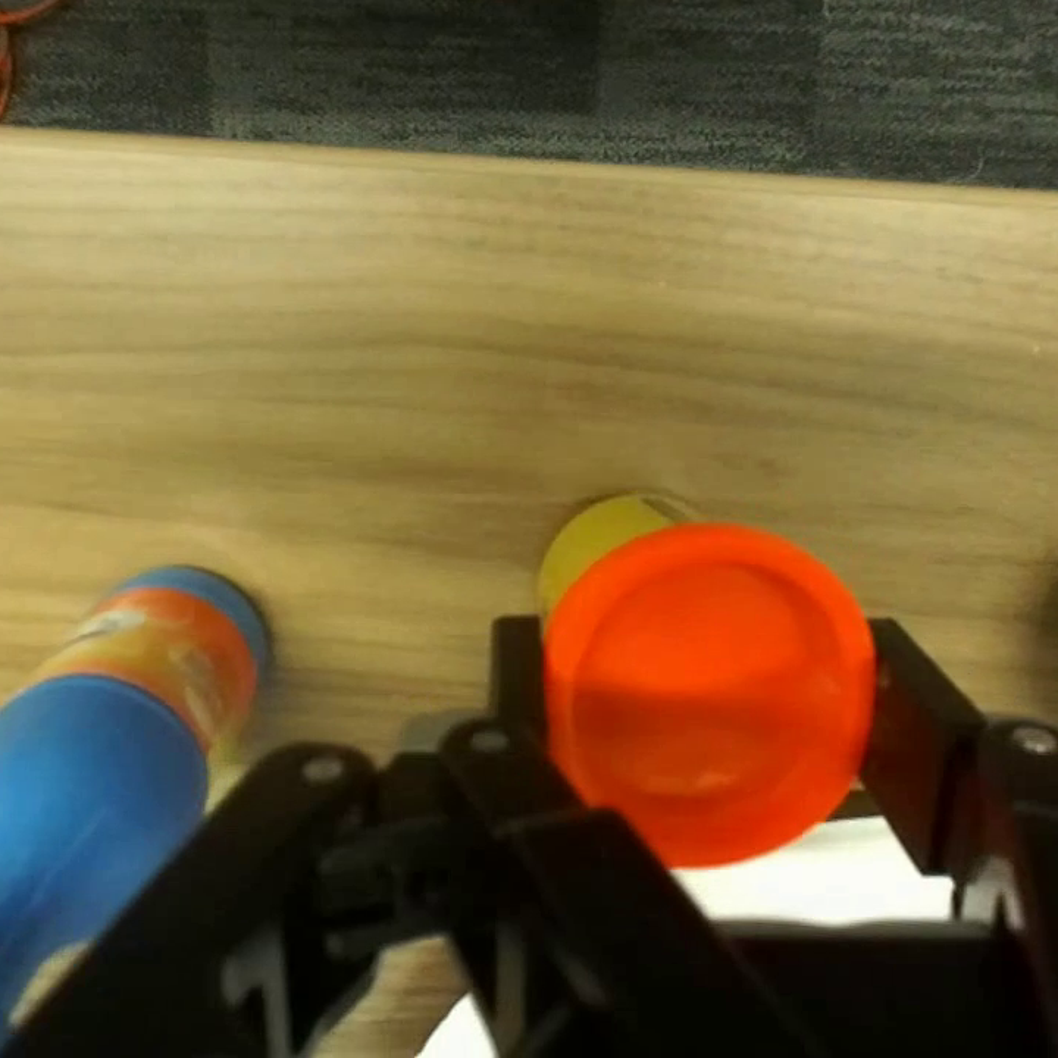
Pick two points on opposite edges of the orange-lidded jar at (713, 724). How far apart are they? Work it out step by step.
Physical size ≈ 5.0 cm
Opposite edges: (697, 522), (725, 864)
Apparent size = √((725 - 697)² + (864 - 522)²) = 343 px
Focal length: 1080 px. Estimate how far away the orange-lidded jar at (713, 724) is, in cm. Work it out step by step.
Depth = focal length × physical size / apparent size = 1080 × 5.0 / 343 = 15.7 cm
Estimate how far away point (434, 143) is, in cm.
122.1
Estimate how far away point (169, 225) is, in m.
0.187
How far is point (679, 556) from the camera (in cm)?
15.1
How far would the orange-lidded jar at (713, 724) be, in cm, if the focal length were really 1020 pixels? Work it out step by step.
Depth = focal length × physical size / apparent size = 1020 × 5.0 / 343 = 14.9 cm
